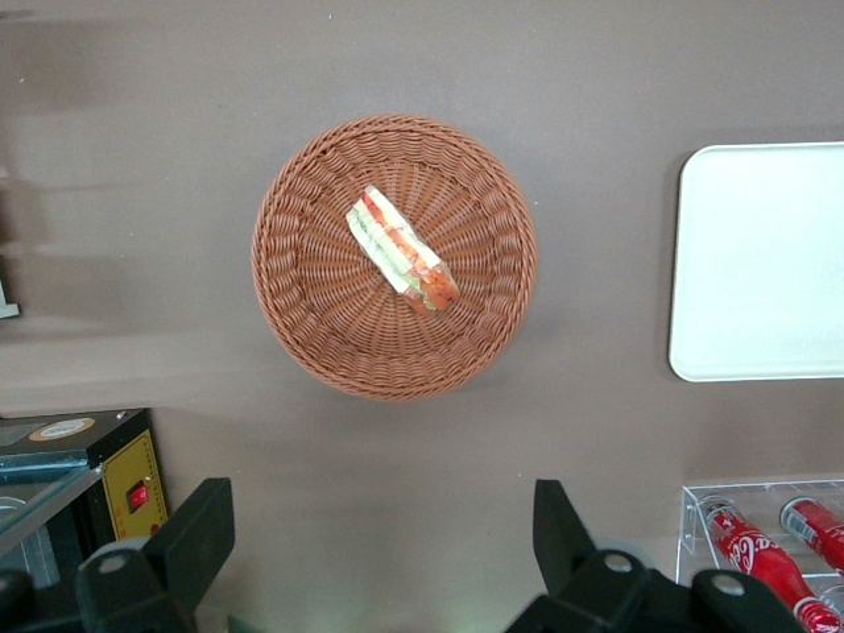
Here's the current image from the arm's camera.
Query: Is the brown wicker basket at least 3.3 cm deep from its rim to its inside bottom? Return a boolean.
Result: true
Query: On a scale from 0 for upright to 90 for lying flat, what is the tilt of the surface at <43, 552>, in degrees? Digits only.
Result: 86
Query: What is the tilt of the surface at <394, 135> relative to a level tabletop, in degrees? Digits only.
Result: 56
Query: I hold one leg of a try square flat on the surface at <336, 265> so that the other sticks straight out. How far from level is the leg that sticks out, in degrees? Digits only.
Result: 88
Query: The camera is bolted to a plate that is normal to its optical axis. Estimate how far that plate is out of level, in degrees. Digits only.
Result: 11
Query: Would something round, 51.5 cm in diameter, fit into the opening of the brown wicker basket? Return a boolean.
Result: false
